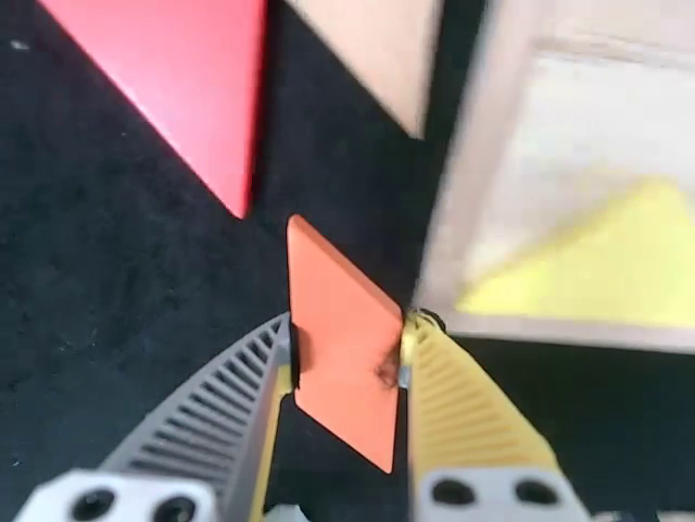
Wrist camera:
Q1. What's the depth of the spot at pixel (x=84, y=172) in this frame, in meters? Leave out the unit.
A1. 0.138

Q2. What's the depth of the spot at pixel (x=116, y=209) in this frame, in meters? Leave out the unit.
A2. 0.144

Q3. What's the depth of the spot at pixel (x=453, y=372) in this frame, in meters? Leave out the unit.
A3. 0.104

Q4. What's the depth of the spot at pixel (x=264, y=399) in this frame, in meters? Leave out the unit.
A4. 0.098

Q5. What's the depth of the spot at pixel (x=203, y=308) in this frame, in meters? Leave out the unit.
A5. 0.163

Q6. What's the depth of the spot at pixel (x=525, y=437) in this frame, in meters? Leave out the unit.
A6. 0.085

